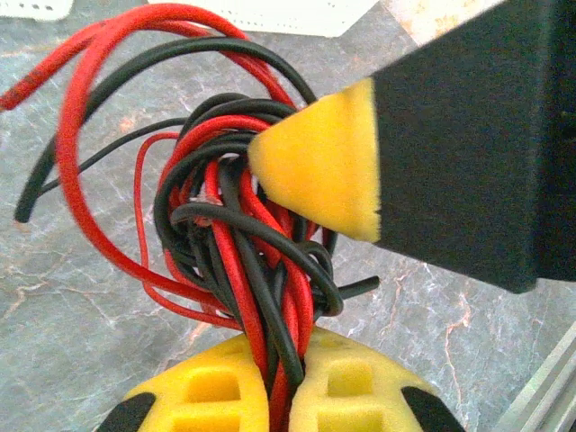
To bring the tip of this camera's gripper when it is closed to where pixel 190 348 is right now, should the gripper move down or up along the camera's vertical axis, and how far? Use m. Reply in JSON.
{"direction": "down", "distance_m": 0.051}

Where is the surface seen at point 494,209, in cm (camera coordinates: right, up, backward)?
(4.1, 0.1, -6.8)

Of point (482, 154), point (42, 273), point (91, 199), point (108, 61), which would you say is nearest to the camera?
point (482, 154)

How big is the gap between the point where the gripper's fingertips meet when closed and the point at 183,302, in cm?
16.5

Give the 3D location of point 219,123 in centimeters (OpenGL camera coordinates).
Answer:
(-1.7, 2.4, -9.1)

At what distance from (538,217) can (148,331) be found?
8.61 inches

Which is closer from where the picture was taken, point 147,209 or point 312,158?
point 312,158

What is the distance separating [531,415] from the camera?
1.034 feet

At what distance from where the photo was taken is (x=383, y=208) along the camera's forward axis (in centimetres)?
7.4

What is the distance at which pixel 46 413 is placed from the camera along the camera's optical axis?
18.4cm

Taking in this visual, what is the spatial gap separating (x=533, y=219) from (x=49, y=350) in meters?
0.234

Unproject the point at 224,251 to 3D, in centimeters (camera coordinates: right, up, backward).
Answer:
(-1.3, -0.7, -7.6)

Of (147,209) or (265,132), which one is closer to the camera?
(265,132)

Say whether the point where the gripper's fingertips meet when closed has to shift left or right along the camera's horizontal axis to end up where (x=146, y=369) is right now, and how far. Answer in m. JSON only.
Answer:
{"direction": "left", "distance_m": 0.084}

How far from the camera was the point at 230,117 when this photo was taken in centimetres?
9.1

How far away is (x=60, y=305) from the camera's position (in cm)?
21.1

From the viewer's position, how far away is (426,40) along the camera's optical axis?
697 mm

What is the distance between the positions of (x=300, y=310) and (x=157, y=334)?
179 mm

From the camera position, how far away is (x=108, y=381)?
0.663 ft

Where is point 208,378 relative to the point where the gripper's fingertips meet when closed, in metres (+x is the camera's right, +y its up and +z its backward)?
(-0.017, 0.002, 0.021)

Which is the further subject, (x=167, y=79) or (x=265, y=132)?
(x=167, y=79)

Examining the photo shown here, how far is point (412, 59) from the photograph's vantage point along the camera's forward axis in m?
0.064

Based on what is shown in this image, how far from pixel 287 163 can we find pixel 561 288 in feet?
1.660

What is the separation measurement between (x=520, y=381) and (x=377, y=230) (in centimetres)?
36.1

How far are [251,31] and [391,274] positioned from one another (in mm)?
336

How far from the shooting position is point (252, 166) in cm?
8.6

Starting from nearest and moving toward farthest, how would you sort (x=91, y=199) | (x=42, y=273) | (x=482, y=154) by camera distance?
(x=482, y=154) → (x=42, y=273) → (x=91, y=199)
